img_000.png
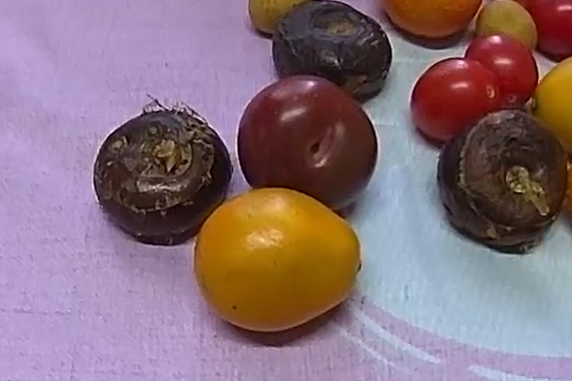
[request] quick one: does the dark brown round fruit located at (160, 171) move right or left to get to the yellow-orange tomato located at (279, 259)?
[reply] right
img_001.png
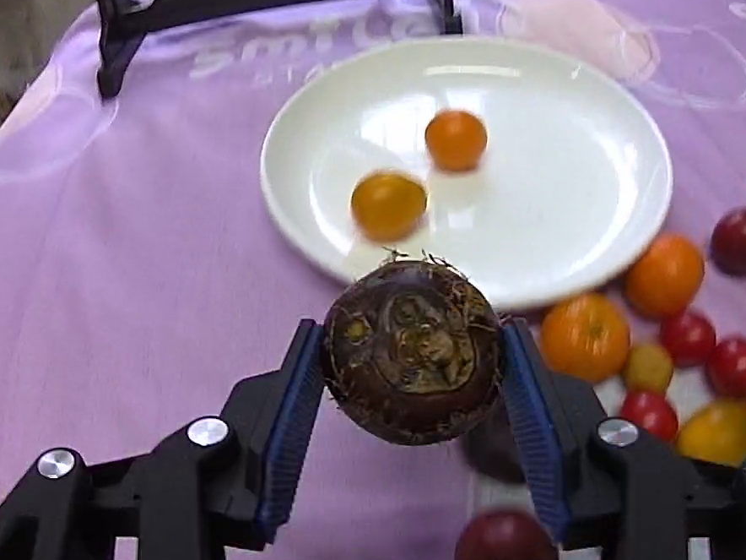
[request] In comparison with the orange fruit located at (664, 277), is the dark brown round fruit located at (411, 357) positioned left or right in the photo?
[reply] left
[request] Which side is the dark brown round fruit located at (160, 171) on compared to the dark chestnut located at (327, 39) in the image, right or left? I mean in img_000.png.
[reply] left
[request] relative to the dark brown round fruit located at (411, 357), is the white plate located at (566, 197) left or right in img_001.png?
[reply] right
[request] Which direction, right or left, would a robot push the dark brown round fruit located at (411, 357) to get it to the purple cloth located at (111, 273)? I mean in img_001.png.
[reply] left
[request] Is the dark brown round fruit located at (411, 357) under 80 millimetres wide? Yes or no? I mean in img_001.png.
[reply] yes
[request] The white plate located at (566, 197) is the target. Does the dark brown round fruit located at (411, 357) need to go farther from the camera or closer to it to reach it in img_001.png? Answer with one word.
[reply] farther
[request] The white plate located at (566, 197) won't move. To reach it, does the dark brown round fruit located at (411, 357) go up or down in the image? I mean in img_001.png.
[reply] up
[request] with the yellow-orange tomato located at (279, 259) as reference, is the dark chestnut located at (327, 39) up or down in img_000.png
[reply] up
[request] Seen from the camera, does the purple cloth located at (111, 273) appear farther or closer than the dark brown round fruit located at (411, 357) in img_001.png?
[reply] farther
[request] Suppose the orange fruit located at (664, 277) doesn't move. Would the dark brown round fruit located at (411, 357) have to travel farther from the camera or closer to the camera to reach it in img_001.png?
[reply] farther
